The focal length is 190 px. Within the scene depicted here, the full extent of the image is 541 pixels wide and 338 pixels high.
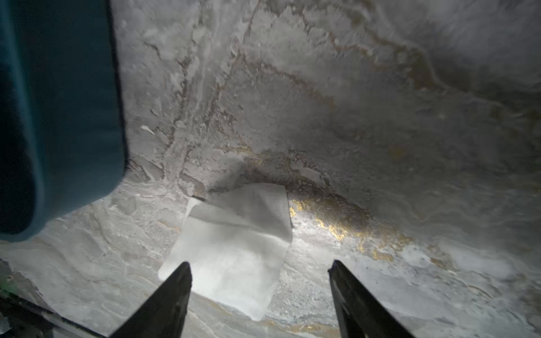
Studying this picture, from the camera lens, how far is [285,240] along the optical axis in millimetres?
135

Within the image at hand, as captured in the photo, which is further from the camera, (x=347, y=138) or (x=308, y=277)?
(x=308, y=277)

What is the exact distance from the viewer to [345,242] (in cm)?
13.3

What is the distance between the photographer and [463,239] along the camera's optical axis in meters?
0.114

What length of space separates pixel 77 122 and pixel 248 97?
0.387ft

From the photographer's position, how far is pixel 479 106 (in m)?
0.102

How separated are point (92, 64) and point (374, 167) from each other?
208 mm

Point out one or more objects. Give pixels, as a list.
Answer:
- folded white tissue (234, 243)

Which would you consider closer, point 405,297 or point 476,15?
point 476,15

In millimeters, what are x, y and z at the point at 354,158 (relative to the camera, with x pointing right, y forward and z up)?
(60, 123, 4)

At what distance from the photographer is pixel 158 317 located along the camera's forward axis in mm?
67

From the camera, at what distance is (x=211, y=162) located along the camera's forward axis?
0.152m

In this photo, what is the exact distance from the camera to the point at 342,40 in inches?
4.47

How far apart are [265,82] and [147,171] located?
12.8 cm

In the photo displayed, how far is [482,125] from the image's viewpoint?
10.3 cm

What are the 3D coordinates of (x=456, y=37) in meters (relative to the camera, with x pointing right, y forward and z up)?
(0.103, 0.100, 0.063)

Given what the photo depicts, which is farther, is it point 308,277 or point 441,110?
point 308,277

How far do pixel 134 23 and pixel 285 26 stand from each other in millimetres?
121
